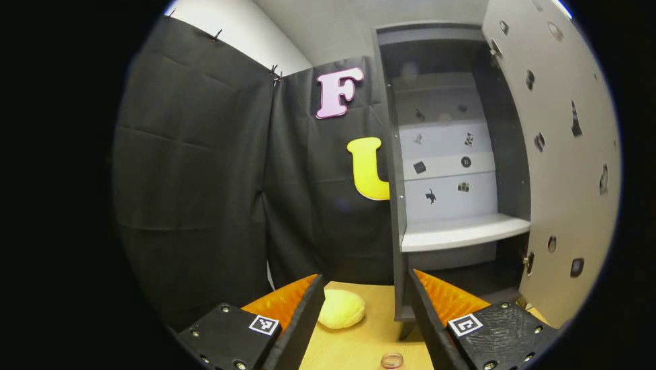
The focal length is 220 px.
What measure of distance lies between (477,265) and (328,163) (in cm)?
87.7

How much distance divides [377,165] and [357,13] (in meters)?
2.536

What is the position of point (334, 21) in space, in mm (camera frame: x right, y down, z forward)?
(-45, -2468, 2077)

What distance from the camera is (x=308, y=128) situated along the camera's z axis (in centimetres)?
123.0

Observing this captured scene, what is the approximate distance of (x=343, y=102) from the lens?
1156 millimetres

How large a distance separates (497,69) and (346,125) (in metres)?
0.820

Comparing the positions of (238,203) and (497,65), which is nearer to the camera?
(497,65)

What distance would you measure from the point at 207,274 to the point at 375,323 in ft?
2.776

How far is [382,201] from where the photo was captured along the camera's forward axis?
96.1 cm

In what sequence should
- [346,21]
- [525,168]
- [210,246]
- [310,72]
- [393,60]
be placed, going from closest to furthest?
1. [525,168]
2. [393,60]
3. [210,246]
4. [310,72]
5. [346,21]

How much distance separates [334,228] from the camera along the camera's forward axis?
3.428ft

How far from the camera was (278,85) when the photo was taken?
4.882ft

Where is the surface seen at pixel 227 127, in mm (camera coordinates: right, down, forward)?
(-636, -380, 1170)

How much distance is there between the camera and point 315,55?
9.415 ft

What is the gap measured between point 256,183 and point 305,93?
2.431 feet

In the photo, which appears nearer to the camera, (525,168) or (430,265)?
(525,168)

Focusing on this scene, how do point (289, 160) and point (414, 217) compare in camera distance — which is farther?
point (289, 160)

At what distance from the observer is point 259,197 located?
1.266 metres

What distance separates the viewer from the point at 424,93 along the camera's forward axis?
0.699 m

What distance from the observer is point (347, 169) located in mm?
1053

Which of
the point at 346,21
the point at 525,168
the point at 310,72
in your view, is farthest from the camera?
the point at 346,21

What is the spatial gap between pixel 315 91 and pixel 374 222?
0.989 metres

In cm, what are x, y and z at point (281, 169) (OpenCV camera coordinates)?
(-27.8, -10.2, 125.0)
